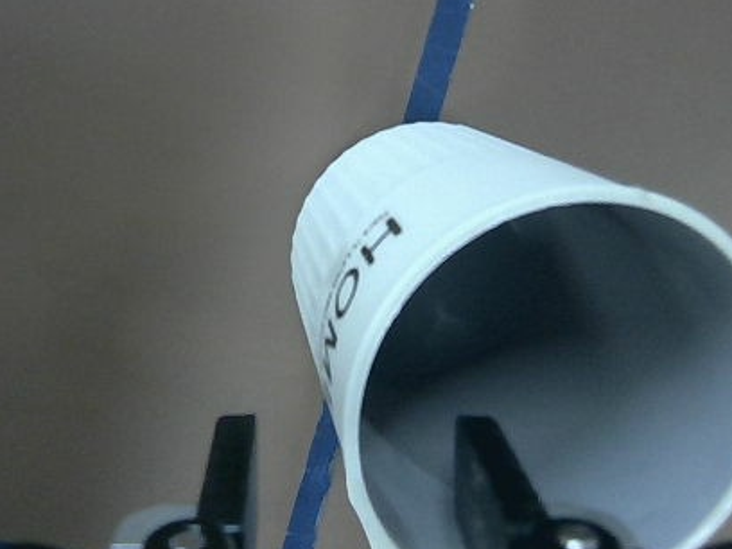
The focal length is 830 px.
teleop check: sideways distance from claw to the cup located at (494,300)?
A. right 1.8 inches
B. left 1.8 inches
A

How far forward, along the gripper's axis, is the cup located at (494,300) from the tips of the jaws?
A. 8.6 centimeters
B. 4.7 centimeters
A

